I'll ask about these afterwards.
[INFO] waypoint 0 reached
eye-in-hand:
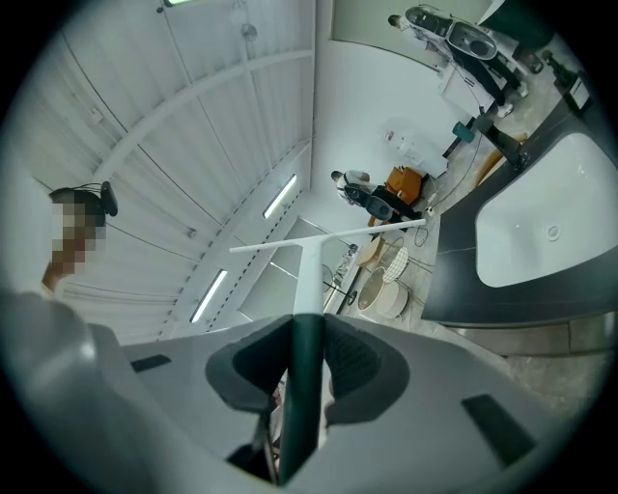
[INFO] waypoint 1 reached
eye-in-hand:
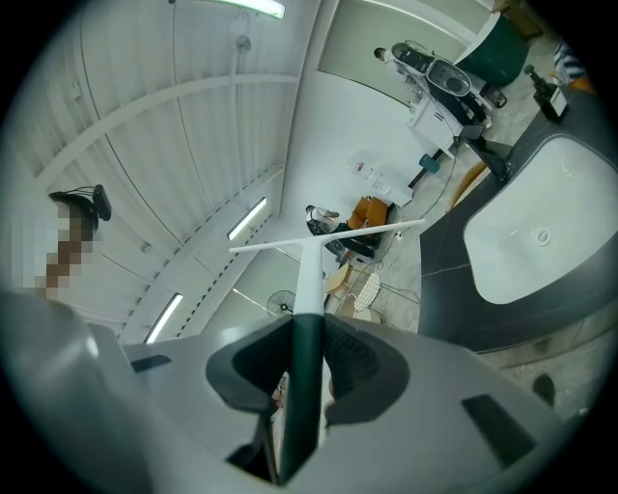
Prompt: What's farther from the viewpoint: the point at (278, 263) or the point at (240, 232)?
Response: The point at (278, 263)

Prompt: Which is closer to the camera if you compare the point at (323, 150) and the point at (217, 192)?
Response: The point at (217, 192)

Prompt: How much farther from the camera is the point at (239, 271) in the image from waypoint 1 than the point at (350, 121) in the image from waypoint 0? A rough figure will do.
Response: 5 ft

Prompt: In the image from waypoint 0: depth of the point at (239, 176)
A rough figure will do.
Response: 7 ft

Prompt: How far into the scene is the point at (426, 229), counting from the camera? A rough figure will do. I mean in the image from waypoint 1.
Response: 5 ft

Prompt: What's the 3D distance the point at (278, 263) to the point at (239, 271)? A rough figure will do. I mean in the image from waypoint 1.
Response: 4 ft

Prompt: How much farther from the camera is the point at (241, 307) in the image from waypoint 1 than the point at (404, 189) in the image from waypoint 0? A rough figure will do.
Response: 4 ft

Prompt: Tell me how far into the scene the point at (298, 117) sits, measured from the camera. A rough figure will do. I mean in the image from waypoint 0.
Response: 8 ft

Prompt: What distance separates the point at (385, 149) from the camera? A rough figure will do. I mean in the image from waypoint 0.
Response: 8 ft

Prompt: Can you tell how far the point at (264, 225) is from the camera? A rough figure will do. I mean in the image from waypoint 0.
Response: 12 ft

